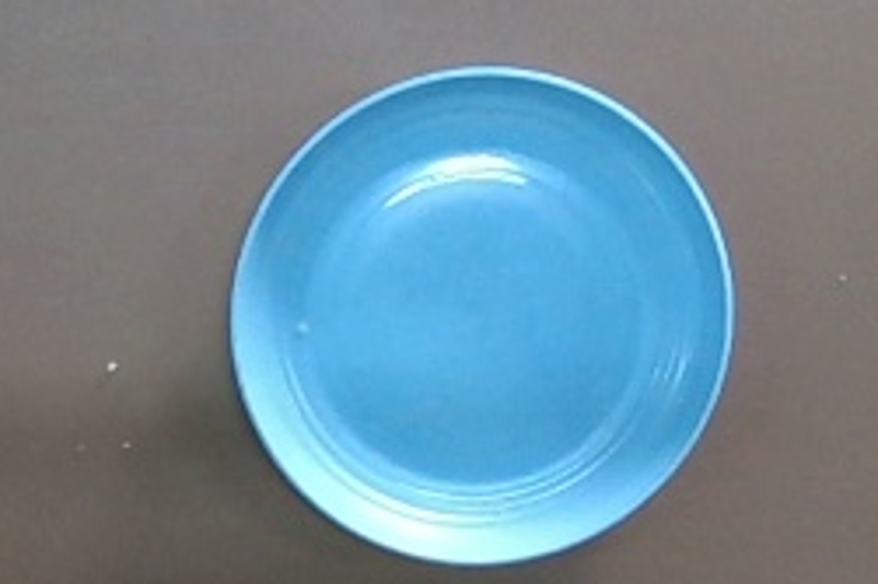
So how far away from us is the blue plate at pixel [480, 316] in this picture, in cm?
55.5 centimetres
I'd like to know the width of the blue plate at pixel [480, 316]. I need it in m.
0.198 metres
